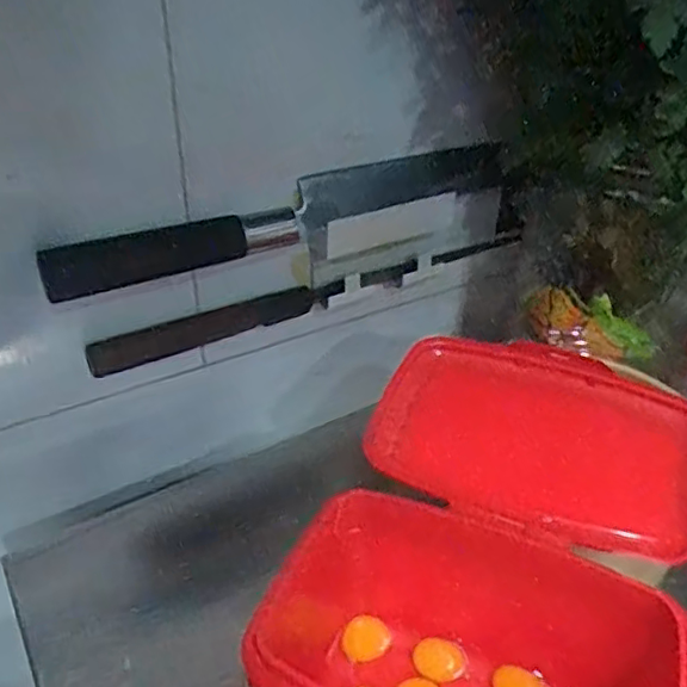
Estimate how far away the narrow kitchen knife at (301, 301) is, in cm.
45.9
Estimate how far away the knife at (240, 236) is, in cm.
42.6
